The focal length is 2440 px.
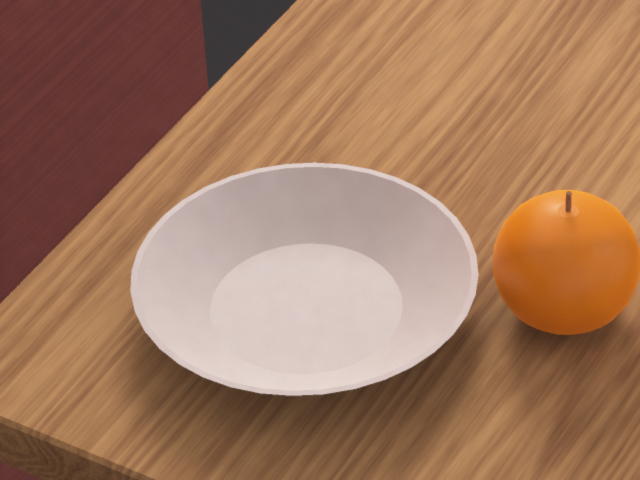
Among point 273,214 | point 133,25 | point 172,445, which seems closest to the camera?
point 172,445

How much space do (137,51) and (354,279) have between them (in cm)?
78.6

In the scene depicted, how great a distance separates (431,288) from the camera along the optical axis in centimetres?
108.8

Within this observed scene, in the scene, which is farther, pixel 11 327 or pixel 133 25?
pixel 133 25

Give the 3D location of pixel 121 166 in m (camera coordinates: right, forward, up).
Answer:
(-0.154, 1.893, 0.057)

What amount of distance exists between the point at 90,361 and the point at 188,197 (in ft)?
0.31

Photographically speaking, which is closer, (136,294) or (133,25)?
(136,294)

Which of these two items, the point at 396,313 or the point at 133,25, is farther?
the point at 133,25

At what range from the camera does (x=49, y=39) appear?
174.4 cm

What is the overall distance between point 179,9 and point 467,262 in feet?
2.80

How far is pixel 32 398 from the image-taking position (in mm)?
1062

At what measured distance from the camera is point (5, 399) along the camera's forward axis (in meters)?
1.06

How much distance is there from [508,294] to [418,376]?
5.3 cm

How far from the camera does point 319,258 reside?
3.667 feet

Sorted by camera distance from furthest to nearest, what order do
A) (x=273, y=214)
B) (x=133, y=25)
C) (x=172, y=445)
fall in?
(x=133, y=25), (x=273, y=214), (x=172, y=445)

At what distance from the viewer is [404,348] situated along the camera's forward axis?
1.06 m

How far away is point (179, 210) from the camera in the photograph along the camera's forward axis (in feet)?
3.66

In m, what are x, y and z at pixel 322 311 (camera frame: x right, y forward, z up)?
(0.001, 1.091, -0.032)

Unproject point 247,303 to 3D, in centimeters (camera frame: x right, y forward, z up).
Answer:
(-3.3, 109.7, -2.9)

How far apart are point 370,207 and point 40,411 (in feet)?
0.60

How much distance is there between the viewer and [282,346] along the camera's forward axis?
3.526ft

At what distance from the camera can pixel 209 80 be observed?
2391mm

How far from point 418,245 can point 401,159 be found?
80 mm
